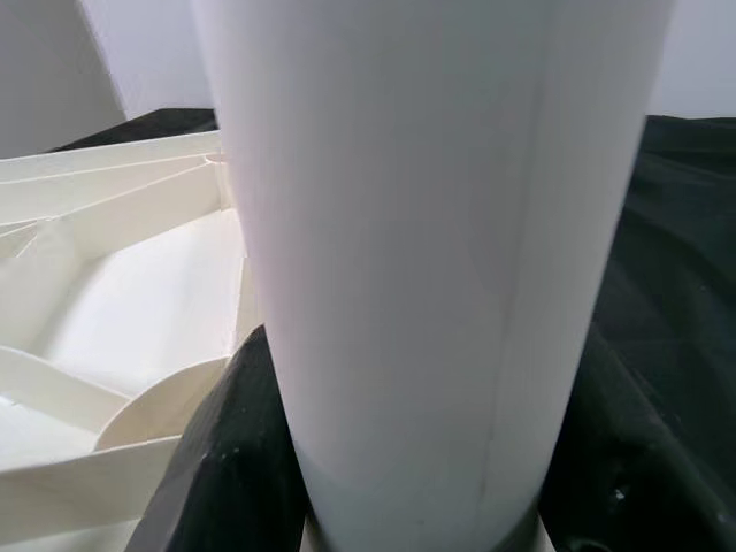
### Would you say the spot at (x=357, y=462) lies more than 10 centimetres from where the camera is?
No

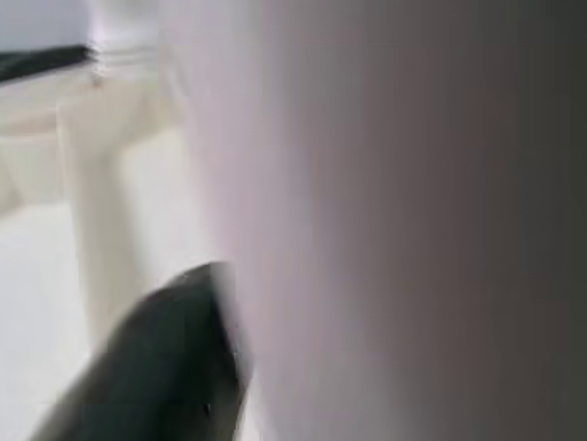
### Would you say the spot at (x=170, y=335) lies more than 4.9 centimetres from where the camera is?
Yes

